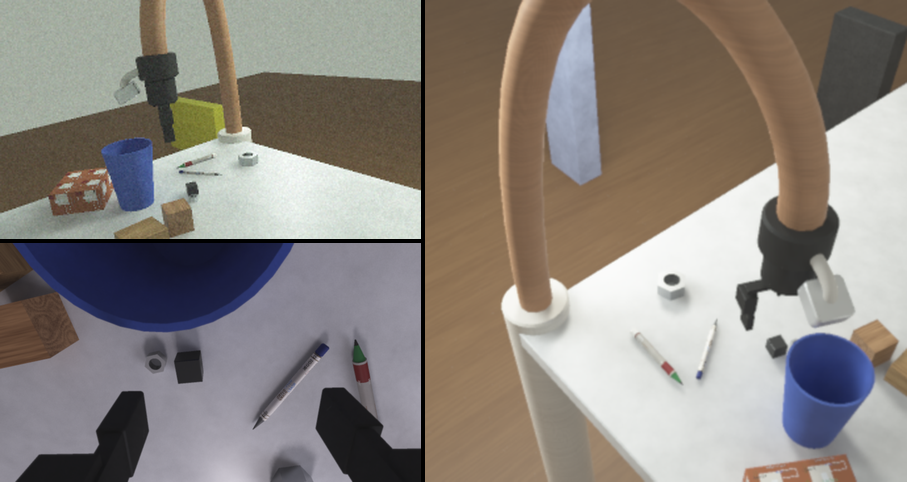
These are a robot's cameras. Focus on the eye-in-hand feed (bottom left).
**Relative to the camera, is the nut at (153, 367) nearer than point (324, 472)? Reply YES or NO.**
YES

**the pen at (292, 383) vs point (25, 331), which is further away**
pen at (292, 383)

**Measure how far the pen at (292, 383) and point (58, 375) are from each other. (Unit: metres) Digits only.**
0.206

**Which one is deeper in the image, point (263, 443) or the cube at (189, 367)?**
point (263, 443)

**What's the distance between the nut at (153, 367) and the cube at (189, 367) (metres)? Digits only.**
0.037

